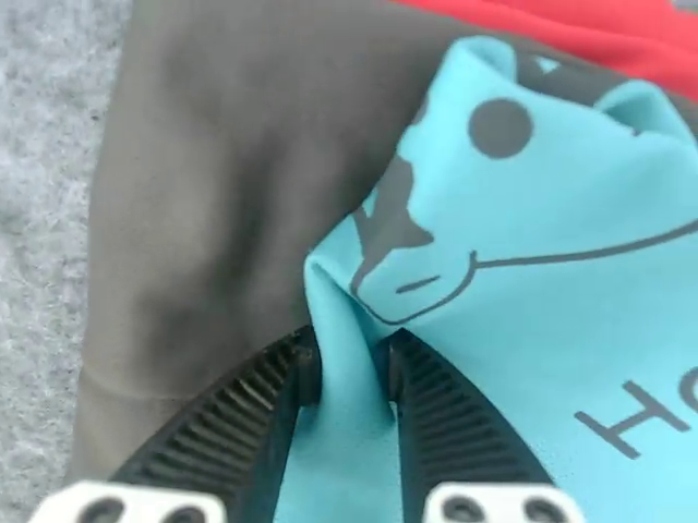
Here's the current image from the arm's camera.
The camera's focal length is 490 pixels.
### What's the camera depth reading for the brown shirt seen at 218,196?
The brown shirt seen at 218,196 lies at roughly 13.4 cm from the camera.

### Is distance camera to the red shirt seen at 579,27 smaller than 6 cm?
no

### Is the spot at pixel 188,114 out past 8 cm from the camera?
yes

